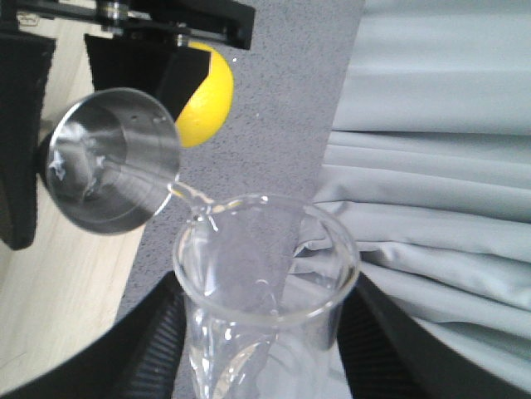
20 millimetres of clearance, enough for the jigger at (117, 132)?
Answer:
No.
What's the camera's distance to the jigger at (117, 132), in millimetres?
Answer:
The camera is 130 millimetres from the jigger at (117, 132).
